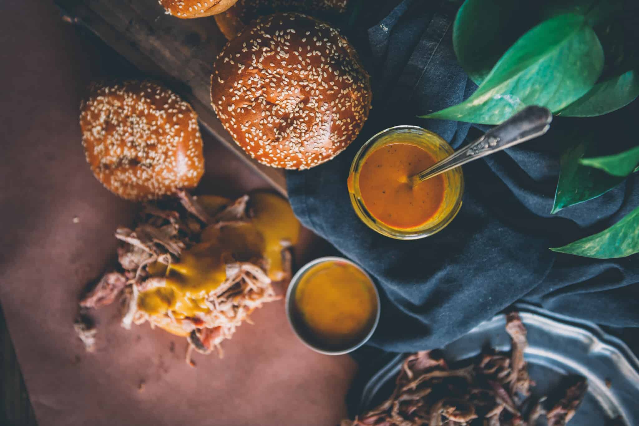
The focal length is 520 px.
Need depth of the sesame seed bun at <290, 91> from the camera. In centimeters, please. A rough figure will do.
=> About 34 centimeters.
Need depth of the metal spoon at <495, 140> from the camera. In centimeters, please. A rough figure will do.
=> About 26 centimeters.
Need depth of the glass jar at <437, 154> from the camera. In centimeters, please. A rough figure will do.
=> About 35 centimeters.
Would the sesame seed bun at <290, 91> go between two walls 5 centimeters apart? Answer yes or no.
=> No.
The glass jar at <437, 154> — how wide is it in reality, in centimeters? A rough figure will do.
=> About 8 centimeters.
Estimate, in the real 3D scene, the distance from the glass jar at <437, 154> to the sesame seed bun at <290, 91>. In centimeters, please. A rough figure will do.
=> About 10 centimeters.
